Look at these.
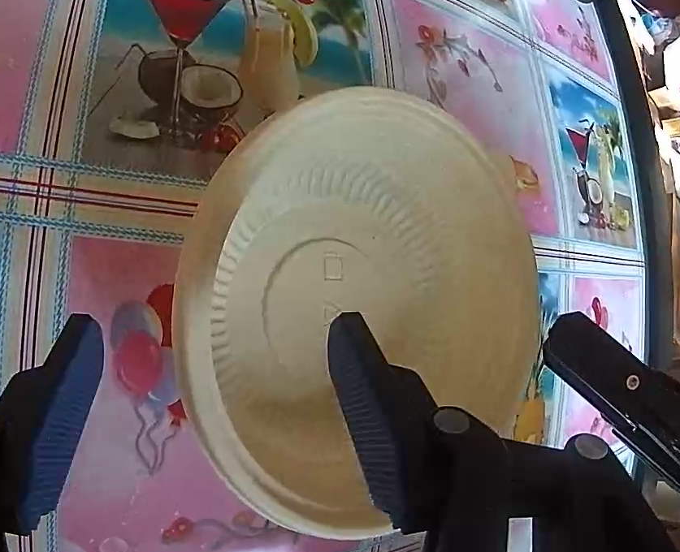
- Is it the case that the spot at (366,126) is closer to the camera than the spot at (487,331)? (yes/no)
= yes
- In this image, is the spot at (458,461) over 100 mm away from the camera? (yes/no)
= no
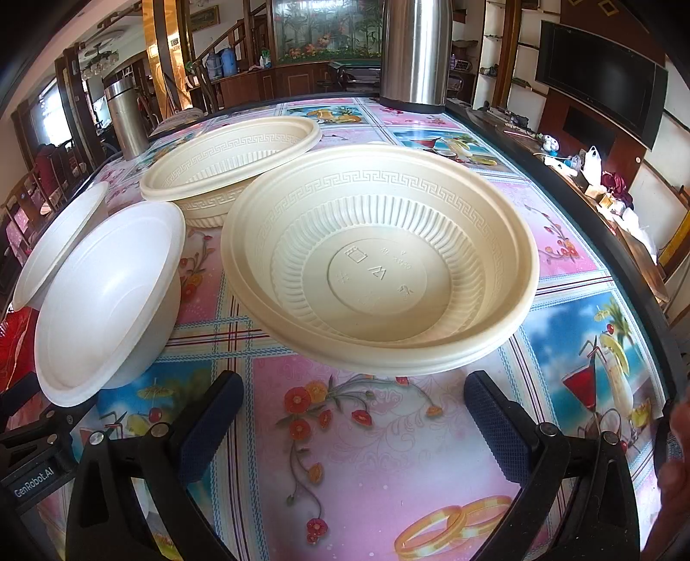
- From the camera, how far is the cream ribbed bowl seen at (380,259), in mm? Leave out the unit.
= 153
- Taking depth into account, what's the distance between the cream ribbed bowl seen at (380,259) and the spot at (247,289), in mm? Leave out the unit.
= 89
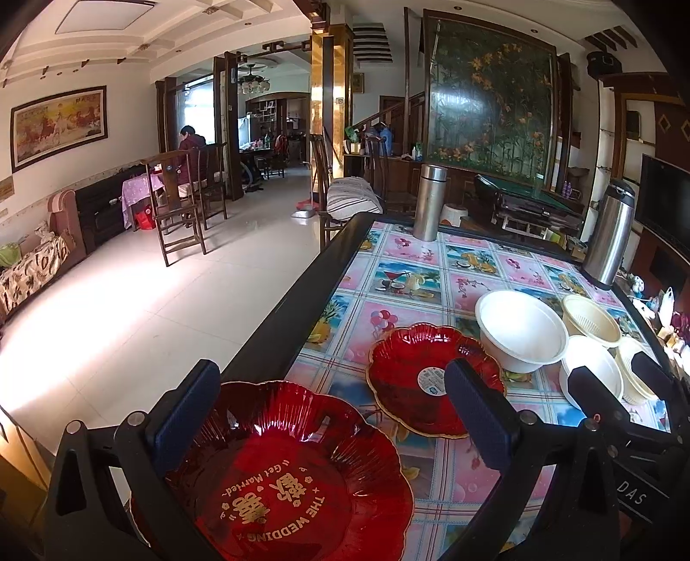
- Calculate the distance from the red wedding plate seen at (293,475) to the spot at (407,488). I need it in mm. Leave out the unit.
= 94
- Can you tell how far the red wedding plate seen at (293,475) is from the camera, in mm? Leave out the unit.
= 178
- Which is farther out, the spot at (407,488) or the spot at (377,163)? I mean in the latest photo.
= spot at (377,163)
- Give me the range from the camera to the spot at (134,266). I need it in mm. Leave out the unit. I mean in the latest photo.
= 2074
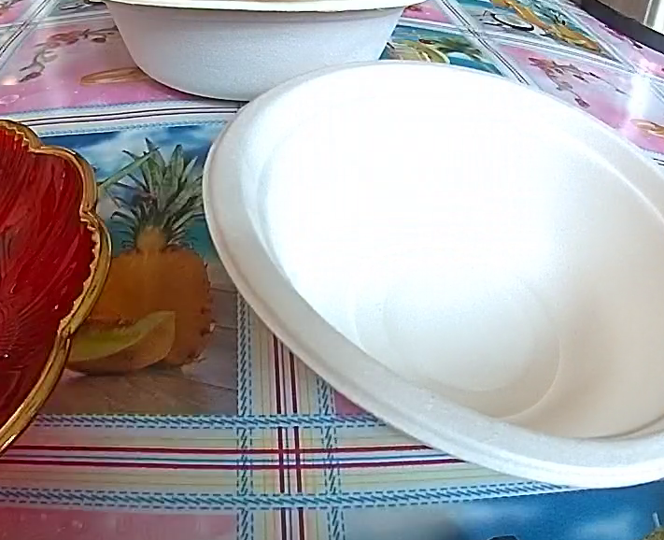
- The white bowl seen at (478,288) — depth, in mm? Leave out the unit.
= 161
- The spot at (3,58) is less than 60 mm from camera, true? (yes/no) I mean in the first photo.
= no
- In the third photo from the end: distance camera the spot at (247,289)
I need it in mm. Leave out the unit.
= 83
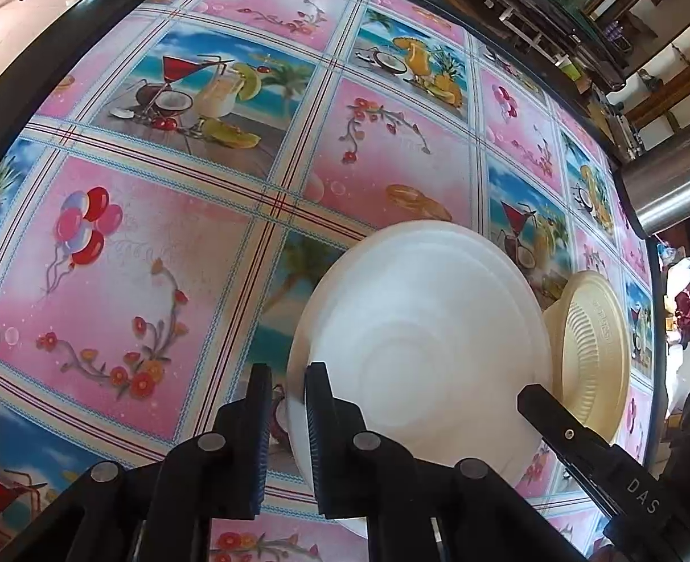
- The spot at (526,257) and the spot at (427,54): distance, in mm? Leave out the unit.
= 221
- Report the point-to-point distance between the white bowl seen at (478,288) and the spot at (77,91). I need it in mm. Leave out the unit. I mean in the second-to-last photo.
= 190
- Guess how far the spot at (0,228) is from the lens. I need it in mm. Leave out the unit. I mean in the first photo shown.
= 130
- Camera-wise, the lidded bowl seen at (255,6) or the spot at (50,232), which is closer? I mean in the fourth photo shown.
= spot at (50,232)
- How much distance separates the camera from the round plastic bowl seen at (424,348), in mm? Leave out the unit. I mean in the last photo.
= 183
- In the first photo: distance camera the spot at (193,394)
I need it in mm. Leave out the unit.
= 116
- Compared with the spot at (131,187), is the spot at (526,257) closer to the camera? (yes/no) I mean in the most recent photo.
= no
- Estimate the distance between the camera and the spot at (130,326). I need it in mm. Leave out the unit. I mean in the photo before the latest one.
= 141
